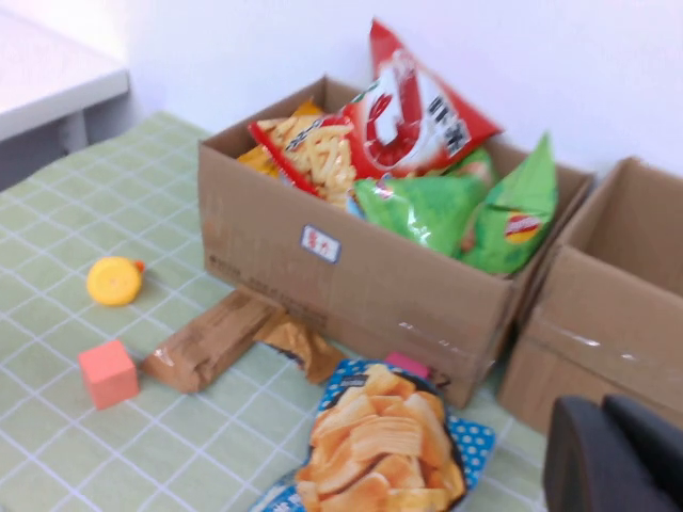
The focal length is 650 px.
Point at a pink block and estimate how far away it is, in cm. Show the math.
Position in the image: (108, 368)
Opposite edges: (99, 347), (120, 400)
Apparent size = √((120 - 99)² + (400 - 347)²) = 57 px
Actual size ≈ 4.8 cm
Distance from the camera = focal length × actual size / apparent size = 650 × 4.8 / 57 = 54.7 cm
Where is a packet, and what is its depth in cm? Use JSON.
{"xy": [508, 224], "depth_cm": 47.2}
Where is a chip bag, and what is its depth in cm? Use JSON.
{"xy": [428, 208], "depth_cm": 53.8}
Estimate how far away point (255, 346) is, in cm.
60.4
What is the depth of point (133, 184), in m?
0.767
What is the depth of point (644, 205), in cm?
57.4
